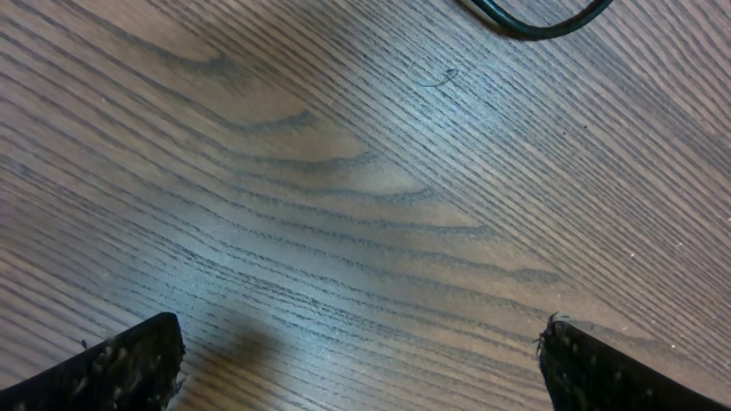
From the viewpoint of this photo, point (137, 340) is 7.7 centimeters away.
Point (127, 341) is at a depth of 7.5 centimeters.
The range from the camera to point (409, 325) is 18.2 centimeters.
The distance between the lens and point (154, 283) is 16.7 centimeters.
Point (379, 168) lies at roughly 16.1 centimeters from the camera.
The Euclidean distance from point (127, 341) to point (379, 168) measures 11.1 centimeters.
